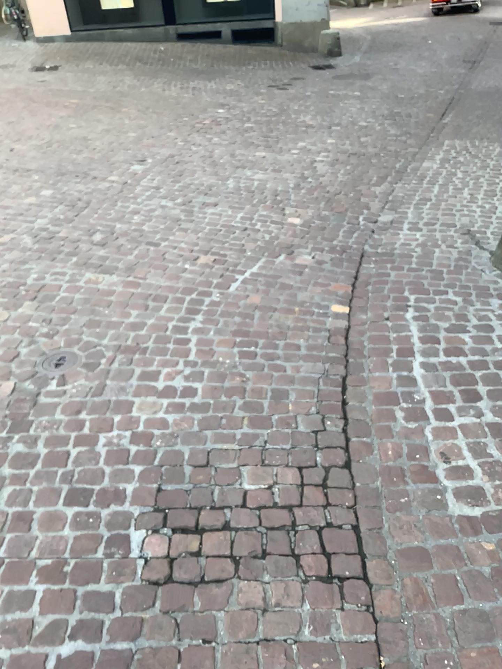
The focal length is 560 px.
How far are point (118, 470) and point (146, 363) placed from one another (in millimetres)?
677

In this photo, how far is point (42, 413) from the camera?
2312 mm

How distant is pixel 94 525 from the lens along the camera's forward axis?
1.82 meters

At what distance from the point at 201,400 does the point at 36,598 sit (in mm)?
993

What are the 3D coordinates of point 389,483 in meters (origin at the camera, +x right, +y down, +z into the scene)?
(0.48, 0.54, 1.95)

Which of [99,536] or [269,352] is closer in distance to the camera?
[99,536]

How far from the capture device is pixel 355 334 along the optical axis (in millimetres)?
2814

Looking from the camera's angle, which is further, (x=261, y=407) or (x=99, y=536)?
(x=261, y=407)

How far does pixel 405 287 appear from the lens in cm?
323

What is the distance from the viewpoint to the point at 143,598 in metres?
1.59

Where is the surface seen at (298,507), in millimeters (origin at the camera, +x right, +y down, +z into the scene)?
(161, 599, 1876)

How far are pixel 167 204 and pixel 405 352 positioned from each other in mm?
2560

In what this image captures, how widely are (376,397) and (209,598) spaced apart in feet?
3.68

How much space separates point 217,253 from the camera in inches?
145

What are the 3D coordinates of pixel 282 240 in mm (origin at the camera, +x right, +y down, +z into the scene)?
(224, -598, 3871)

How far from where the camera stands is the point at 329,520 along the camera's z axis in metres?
1.83

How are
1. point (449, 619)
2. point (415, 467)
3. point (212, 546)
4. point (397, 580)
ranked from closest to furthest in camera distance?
point (449, 619), point (397, 580), point (212, 546), point (415, 467)

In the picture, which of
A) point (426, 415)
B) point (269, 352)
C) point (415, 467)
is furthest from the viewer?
point (269, 352)

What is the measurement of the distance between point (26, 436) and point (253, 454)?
0.89 meters

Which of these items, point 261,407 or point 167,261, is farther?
point 167,261

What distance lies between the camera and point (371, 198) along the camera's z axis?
459cm

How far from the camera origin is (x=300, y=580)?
5.37 ft

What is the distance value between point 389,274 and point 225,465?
1.83 metres
